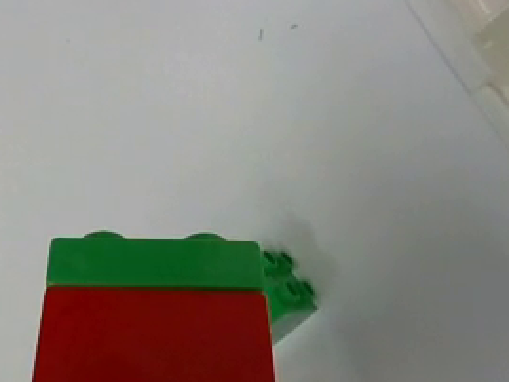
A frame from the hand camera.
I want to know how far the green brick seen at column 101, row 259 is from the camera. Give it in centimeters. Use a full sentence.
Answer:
The z-distance from the camera to the green brick seen at column 101, row 259 is 10.9 cm.
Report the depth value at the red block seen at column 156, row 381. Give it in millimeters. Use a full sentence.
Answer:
From the lens, the red block seen at column 156, row 381 is about 96 mm away.
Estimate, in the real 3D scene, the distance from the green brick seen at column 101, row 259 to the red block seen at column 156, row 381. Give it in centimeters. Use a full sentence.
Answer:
The segment joining the green brick seen at column 101, row 259 and the red block seen at column 156, row 381 has a length of 2.2 cm.
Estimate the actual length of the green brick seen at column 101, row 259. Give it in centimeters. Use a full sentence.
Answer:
At its longest, the green brick seen at column 101, row 259 measures roughly 3.1 cm.
